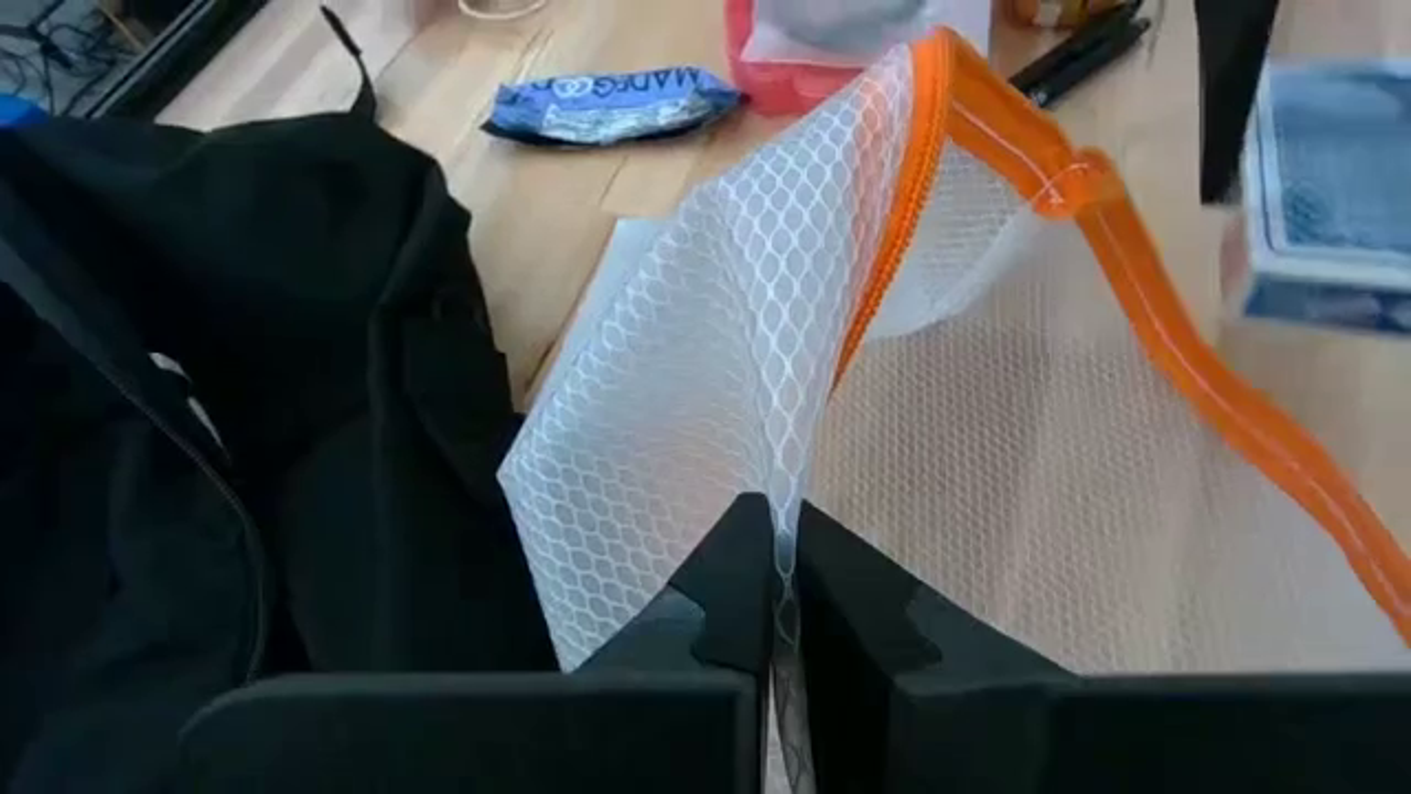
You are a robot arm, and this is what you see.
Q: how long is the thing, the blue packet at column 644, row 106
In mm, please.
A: Along its longest axis, the blue packet at column 644, row 106 measures 130 mm.
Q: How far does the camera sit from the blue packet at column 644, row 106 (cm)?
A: In this image, the depth of the blue packet at column 644, row 106 is roughly 34.6 cm.
